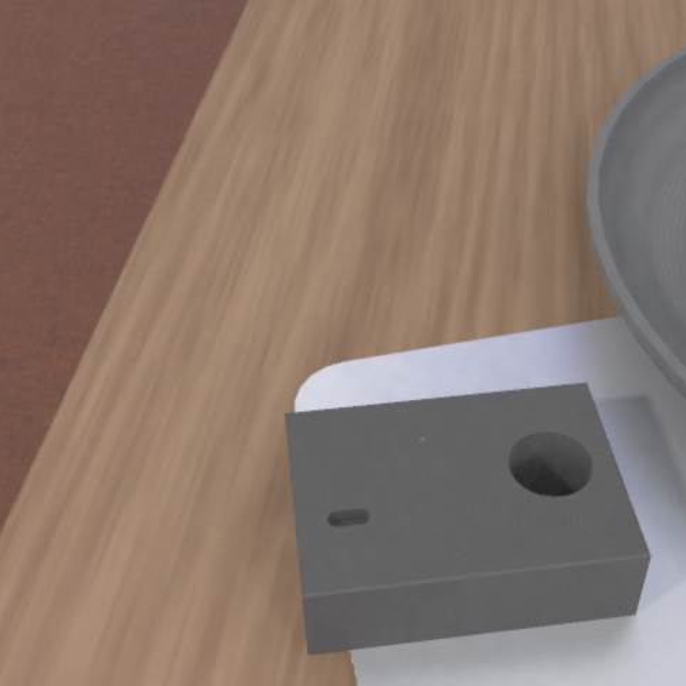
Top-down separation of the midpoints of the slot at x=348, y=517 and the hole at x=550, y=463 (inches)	2
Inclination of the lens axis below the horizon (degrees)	44
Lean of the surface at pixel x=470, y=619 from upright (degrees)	0
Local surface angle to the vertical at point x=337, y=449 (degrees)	90
